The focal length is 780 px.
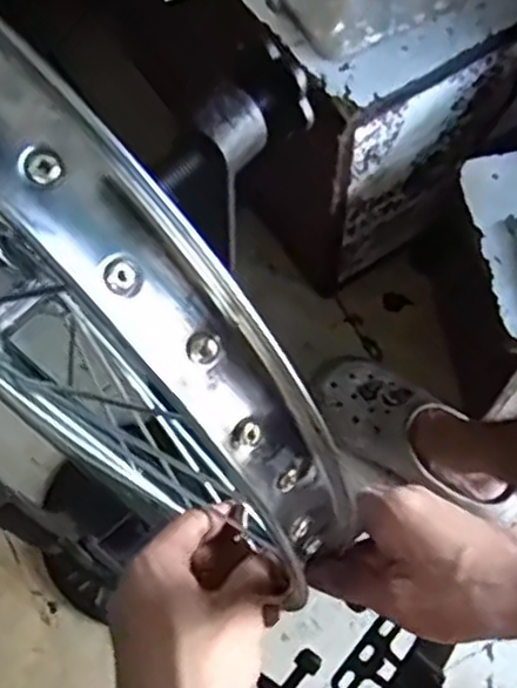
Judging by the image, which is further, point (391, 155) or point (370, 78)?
point (391, 155)

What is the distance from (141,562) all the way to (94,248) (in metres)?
0.159

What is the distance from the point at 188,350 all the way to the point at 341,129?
0.500 metres

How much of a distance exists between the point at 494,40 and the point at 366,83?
0.130m

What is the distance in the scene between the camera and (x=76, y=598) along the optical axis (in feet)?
2.632

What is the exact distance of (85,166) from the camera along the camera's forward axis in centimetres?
23.6

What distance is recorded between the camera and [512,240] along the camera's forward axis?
70.0 cm

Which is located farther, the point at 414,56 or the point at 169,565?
the point at 414,56

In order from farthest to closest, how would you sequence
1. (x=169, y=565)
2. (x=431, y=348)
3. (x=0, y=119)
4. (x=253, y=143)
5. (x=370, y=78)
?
(x=431, y=348) > (x=370, y=78) > (x=253, y=143) > (x=169, y=565) > (x=0, y=119)

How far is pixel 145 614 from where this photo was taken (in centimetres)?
32.1

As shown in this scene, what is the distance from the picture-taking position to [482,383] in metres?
0.871

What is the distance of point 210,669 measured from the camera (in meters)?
0.307

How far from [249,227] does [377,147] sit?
23.5 centimetres

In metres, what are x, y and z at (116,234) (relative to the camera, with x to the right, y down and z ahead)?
(-0.041, -0.031, 0.238)

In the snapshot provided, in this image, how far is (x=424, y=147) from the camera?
79.5 centimetres

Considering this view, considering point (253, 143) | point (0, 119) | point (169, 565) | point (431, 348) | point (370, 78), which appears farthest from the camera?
point (431, 348)

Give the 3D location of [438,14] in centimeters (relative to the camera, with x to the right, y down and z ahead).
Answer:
(16.3, -29.1, 73.9)

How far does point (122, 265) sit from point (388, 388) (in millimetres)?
635

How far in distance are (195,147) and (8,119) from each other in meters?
0.223

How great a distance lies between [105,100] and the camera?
3.368 feet

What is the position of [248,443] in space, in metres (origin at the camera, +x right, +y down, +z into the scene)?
(-0.003, 0.034, 0.267)

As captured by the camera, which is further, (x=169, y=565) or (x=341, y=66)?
(x=341, y=66)

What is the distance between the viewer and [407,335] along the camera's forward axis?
92.4cm
